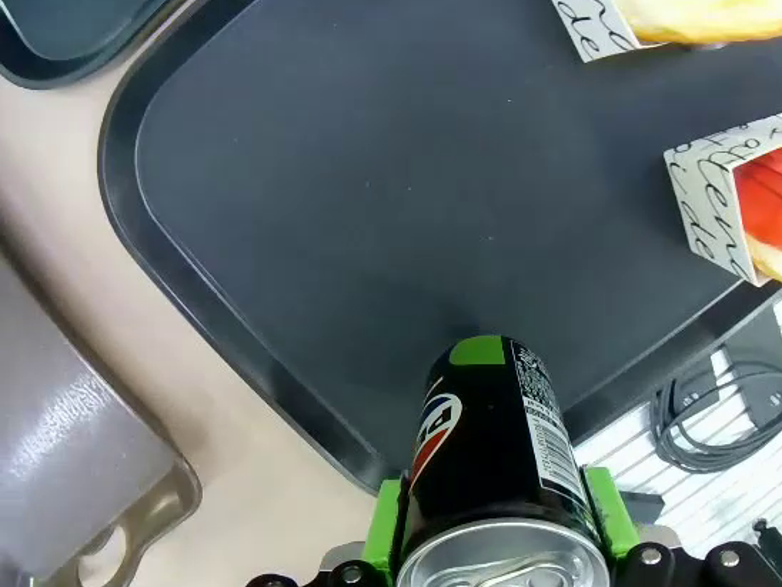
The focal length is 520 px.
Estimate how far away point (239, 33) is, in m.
0.169
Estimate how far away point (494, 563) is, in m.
0.109
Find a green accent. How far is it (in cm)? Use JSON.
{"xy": [480, 349], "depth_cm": 19.1}
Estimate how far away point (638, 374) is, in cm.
25.5
